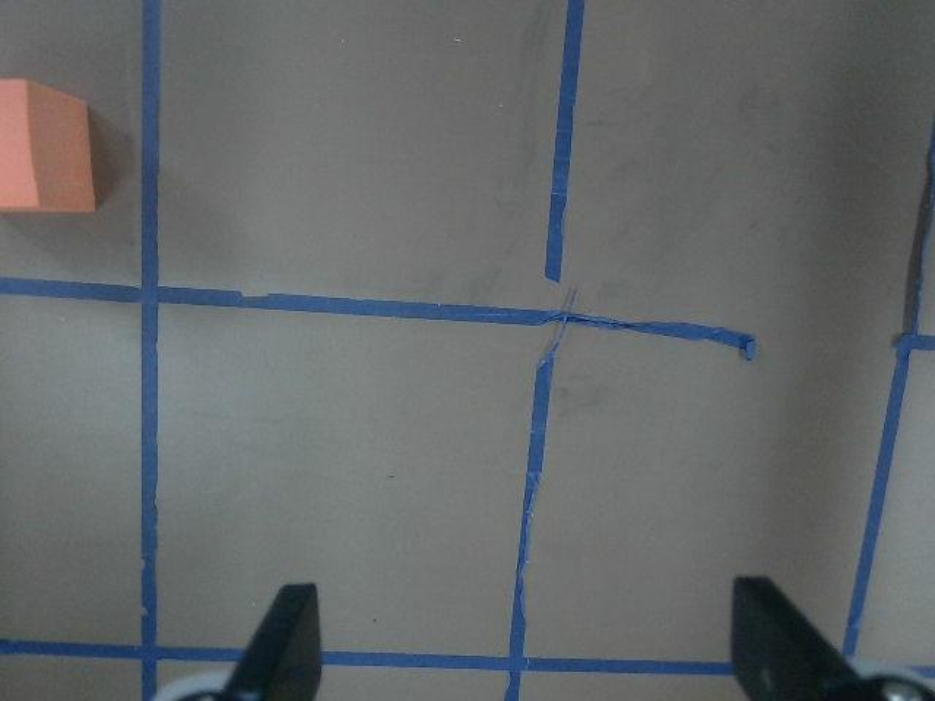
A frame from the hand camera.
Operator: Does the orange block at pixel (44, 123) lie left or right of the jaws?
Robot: left
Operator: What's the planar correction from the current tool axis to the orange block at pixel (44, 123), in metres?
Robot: left 0.236, then up 0.157
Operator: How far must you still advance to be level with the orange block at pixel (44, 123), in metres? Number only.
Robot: 0.207
